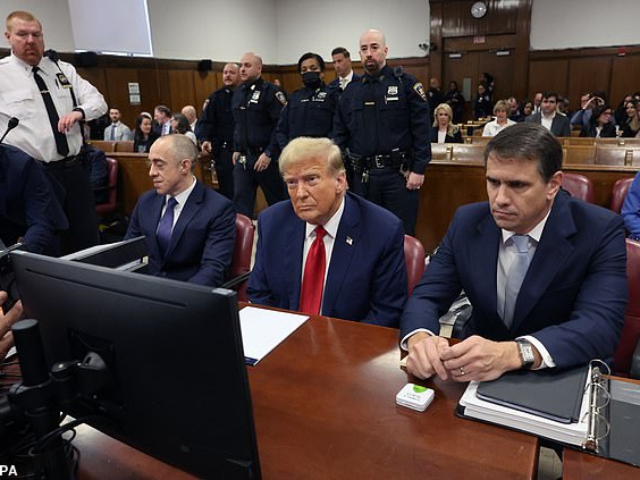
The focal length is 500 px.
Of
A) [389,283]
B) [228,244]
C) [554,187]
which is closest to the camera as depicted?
[554,187]

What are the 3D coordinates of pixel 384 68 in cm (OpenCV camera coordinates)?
(48, -127, 367)

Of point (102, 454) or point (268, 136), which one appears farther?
point (268, 136)

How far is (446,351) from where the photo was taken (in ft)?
3.79

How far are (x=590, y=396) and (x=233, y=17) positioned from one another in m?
12.2

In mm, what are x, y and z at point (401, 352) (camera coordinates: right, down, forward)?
(219, 303, 1337)

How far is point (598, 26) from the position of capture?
10.5 meters

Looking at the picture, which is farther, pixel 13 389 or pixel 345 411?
pixel 345 411

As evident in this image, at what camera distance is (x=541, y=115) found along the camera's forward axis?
6.51m

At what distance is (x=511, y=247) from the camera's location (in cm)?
156

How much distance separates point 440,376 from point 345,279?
663 millimetres

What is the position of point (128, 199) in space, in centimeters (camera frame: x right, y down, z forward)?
(-208, -45, 546)

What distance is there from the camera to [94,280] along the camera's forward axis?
0.77m

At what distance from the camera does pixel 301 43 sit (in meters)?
12.8

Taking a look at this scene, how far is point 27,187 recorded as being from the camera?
2.58 m

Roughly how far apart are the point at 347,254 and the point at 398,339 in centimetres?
47

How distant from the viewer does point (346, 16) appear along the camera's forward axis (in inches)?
479

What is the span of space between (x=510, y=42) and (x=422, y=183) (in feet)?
29.1

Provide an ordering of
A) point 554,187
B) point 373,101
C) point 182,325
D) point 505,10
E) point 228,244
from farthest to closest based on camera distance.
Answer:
point 505,10
point 373,101
point 228,244
point 554,187
point 182,325

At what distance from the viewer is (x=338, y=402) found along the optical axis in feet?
3.66

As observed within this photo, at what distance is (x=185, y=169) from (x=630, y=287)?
193 cm

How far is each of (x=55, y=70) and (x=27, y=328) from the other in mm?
3159

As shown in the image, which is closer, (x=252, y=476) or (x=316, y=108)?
(x=252, y=476)
